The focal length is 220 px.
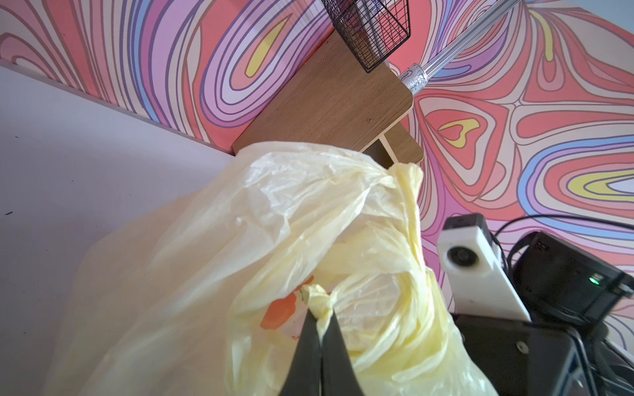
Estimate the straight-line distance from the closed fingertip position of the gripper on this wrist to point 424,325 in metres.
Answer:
0.05

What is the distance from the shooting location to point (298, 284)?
95 mm

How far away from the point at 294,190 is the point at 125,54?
45.8cm

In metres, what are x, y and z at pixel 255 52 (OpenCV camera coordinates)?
(-0.135, -0.282, 0.471)

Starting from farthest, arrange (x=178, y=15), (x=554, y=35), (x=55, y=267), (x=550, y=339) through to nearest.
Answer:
(x=554, y=35) → (x=178, y=15) → (x=55, y=267) → (x=550, y=339)

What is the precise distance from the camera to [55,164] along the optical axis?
0.873 ft

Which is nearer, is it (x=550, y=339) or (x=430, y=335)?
(x=430, y=335)

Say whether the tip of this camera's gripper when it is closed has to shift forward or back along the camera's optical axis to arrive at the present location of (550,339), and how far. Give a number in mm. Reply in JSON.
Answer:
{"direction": "forward", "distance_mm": 48}

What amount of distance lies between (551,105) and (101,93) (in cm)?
103.2

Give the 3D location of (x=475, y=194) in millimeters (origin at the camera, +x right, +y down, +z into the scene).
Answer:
(458, 0, 650)

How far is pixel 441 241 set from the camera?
182mm

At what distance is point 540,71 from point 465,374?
0.86 metres

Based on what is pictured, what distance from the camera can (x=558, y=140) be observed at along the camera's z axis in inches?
22.75

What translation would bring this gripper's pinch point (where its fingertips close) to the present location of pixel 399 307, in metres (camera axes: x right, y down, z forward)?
(0.036, -0.005, 0.003)

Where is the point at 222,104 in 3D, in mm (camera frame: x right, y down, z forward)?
(-226, -197, 519)

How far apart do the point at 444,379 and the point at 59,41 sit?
1.839ft

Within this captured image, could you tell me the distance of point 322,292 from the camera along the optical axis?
0.08 metres

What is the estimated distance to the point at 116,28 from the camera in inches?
13.40

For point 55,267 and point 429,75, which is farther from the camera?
point 429,75

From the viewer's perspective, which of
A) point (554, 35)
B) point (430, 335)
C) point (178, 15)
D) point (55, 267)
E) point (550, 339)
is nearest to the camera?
point (430, 335)

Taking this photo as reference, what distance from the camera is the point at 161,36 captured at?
0.37 m

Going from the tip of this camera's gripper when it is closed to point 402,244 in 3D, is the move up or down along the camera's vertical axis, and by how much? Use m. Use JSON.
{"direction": "up", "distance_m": 0.029}

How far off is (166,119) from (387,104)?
0.46 m

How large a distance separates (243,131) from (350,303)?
59.3 centimetres

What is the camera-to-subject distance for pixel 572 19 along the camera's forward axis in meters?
0.60

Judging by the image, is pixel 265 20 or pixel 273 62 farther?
pixel 273 62

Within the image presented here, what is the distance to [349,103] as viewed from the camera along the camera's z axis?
0.46 m
